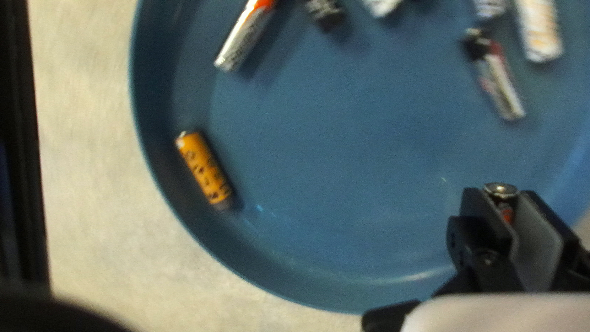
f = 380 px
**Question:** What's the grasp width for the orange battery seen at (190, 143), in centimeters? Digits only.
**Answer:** 1.5

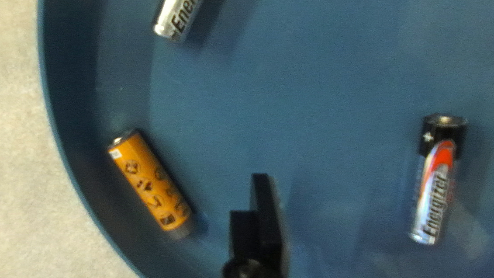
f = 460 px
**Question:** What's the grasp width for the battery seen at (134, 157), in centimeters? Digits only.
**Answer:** 1.4

